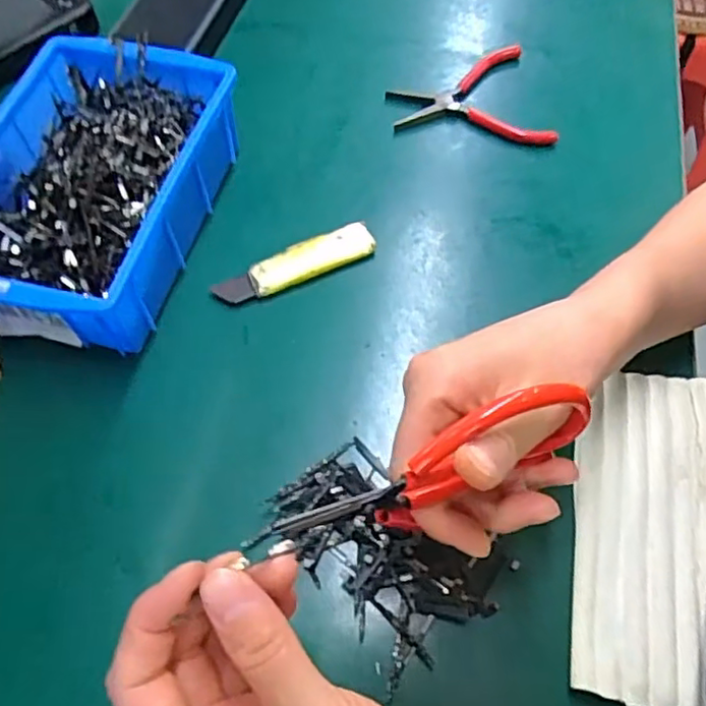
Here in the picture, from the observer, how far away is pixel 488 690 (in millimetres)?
307

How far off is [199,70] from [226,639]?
0.364 m

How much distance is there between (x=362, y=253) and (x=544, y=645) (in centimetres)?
24.8

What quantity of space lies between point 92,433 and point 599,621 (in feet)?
0.937

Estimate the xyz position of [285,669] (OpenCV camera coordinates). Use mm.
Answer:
(-21, 97, 199)

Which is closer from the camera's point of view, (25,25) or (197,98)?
(197,98)

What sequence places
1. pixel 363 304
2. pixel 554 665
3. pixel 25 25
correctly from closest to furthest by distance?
pixel 554 665 < pixel 363 304 < pixel 25 25

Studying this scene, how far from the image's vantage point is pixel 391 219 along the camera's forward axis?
0.446 m

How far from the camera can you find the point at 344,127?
49.2 cm

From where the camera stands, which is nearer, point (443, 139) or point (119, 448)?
point (119, 448)

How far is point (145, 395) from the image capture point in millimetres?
380

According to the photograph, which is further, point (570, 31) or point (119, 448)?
point (570, 31)

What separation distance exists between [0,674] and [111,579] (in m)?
0.065

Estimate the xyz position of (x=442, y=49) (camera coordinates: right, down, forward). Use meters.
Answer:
(0.073, -0.249, 0.535)

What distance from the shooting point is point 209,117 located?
0.406m

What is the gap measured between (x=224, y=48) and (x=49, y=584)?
419 mm

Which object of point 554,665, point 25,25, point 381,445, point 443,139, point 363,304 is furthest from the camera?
point 25,25

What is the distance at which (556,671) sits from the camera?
0.312m

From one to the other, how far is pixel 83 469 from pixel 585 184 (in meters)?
0.370

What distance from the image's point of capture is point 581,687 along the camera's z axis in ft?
0.966

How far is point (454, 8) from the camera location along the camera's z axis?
0.563 metres

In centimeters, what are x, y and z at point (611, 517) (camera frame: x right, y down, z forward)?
(13.3, 8.4, 33.5)

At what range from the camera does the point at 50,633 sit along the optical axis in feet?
1.085
